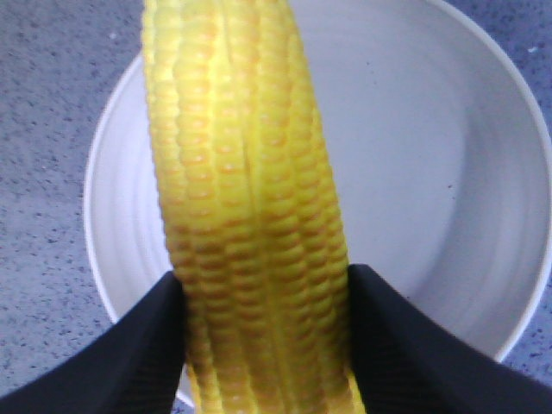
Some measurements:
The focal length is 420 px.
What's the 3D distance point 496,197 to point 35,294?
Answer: 245 mm
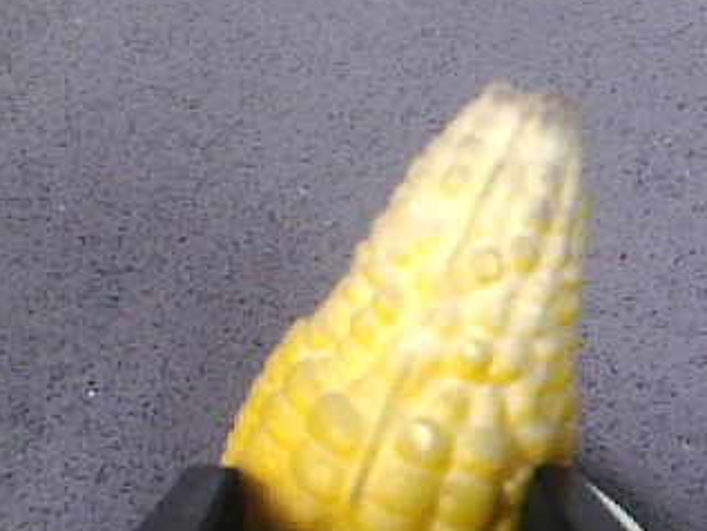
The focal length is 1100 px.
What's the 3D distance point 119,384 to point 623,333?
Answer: 211 mm
